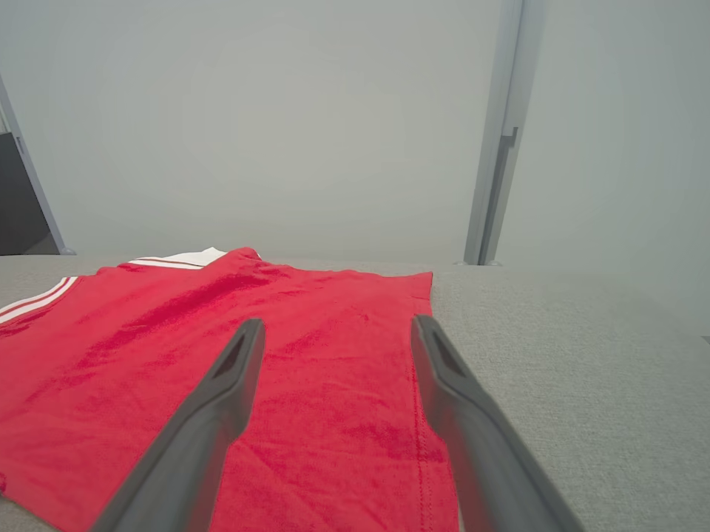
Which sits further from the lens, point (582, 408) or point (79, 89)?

point (79, 89)

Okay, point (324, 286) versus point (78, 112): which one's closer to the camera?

point (324, 286)

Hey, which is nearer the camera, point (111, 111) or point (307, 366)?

point (307, 366)

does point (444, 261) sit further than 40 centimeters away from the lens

yes

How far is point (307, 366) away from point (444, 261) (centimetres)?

56 centimeters

